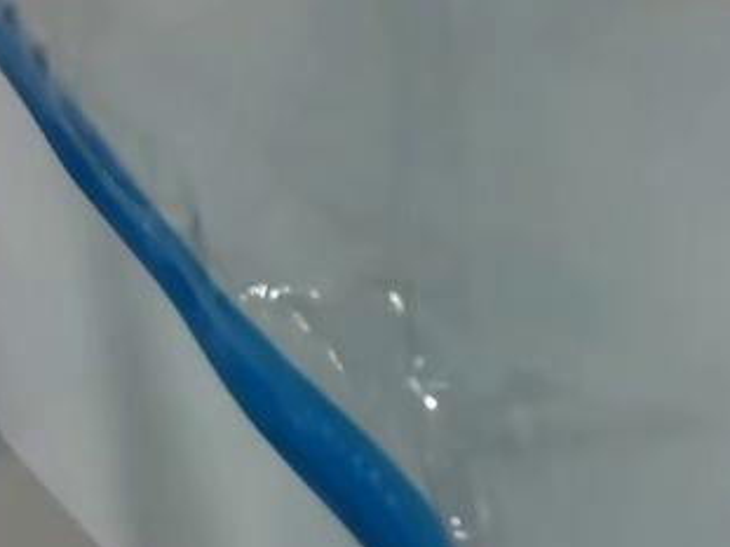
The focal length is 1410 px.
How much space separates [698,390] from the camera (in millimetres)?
315

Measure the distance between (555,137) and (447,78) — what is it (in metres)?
0.045

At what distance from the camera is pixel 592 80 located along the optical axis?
0.322 metres

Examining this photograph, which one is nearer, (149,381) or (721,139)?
(721,139)

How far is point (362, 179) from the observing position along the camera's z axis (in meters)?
0.418

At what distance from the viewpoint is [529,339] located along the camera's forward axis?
14.34 inches

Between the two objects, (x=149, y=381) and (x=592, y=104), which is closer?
(x=592, y=104)

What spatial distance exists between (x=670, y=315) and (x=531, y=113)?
62mm

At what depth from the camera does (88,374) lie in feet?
2.218

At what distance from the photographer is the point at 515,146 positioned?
1.163 ft

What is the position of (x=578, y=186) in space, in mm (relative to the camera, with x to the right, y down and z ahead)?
(51, -21, 337)

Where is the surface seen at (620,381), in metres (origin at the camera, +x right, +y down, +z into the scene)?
(0.062, 0.026, 0.337)

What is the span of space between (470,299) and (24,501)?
697 mm

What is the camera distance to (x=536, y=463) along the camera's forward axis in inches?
14.41

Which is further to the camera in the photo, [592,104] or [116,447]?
[116,447]

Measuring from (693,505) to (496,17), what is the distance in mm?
127

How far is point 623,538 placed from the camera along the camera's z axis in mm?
341

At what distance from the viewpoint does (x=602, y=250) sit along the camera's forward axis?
335 millimetres

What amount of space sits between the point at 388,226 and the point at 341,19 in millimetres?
61

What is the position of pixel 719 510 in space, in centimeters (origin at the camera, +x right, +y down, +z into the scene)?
(8.0, 5.4, 31.5)
